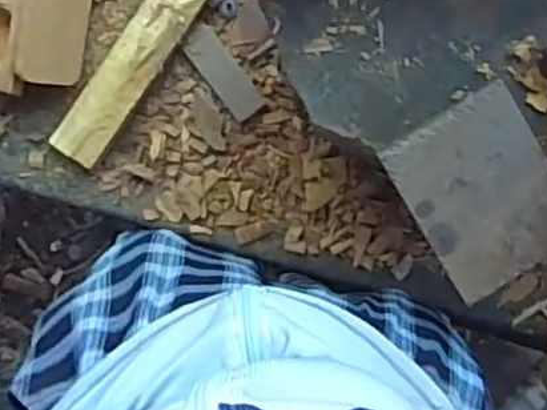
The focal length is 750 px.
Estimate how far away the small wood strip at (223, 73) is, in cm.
72.8
